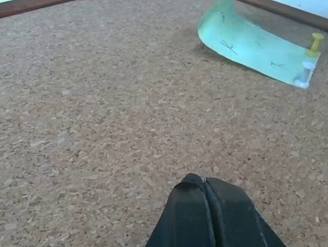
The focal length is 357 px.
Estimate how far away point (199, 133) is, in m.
0.146
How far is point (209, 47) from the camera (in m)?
0.199
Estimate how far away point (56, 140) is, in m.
0.135
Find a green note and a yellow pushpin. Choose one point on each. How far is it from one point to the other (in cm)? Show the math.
Green note: at (254, 42), depth ≈ 21.5 cm
Yellow pushpin: at (316, 42), depth ≈ 20.8 cm
Gap across the image ≈ 3.5 cm
Depth gap = 21.5 - 20.8 = 0.7 cm
Straight-line distance = sqrt(gap across the image^2 + depth gap^2) = sqrt(3.5^2 + 0.7^2) = 3.6 cm
